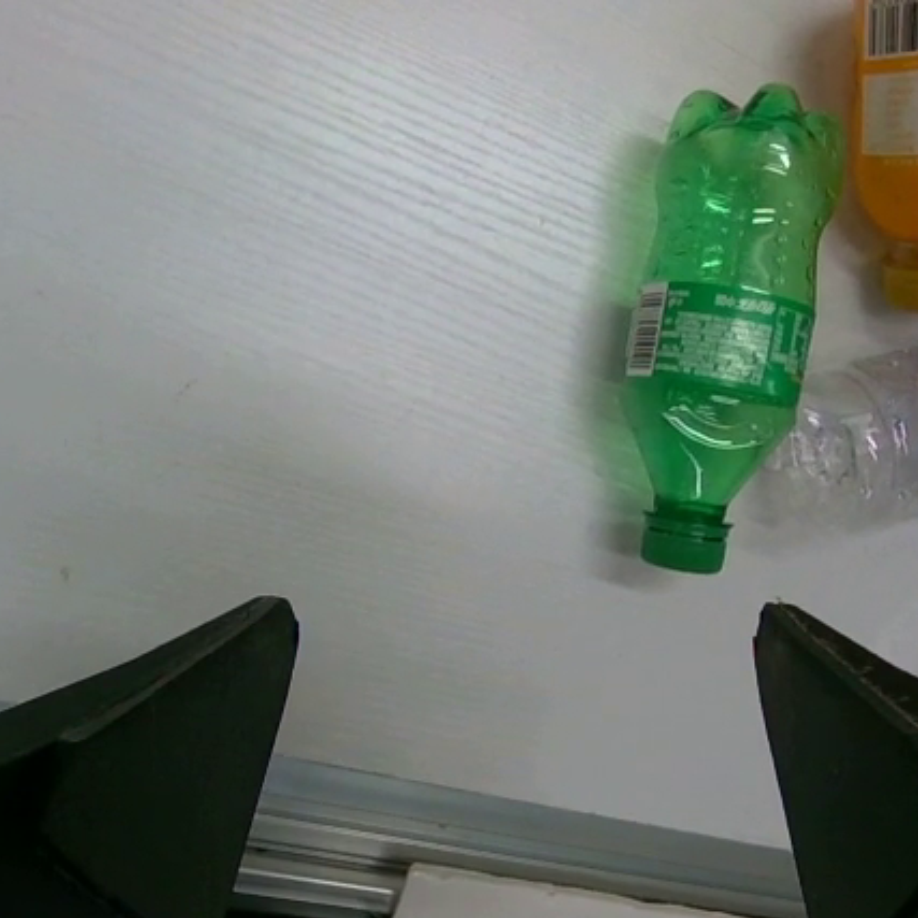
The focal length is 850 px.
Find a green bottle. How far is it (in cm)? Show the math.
Location: (751, 173)
Opposite edges: (671, 569), (767, 86)
Size in pixels = √((767 - 671)² + (569 - 86)²) = 492 px
Physical size ≈ 15.8 cm
Depth = focal length · physical size / size in pixels = 850 · 15.8 / 492 = 27.3 cm
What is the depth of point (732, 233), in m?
0.266
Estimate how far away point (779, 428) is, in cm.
28.1
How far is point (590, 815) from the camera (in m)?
0.341
